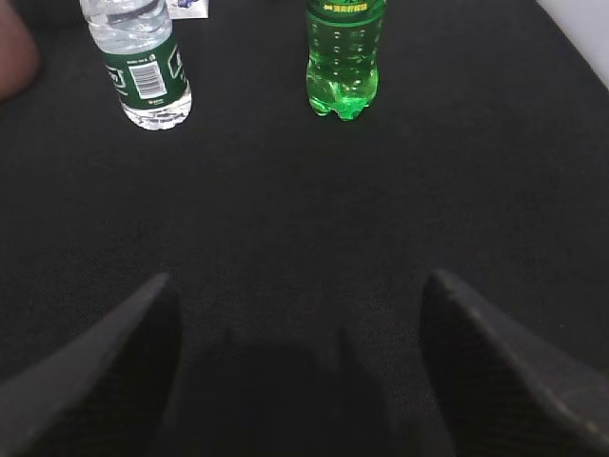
How far is the point at (162, 91) from me, looking through this camera (inches)? Number only. Answer: 14.2
Can you tell if the point at (34, 158) is closer to the camera than the point at (82, 16)? Write 1 for yes and 0 for no. Answer: 1
Of the two, the point at (52, 188) and the point at (481, 118), which is closest to the camera? Answer: point at (52, 188)
Give the depth of the point at (563, 163) relative to the camera. I need it in inches. Number only. Answer: 15.4
What's the distance between the point at (481, 118) and the point at (162, 91) (inches)? Number only. Answer: 10.9
Could you estimate how far the point at (372, 174) is from the camera (inches)? Number only. Answer: 15.0
Tell me how far it is between the point at (34, 158) and the point at (82, 16). I need it in inches. Number only. Answer: 7.7
How long would a straight line from the point at (563, 163) to the point at (52, 188) be (inches)? Number only. Answer: 16.3
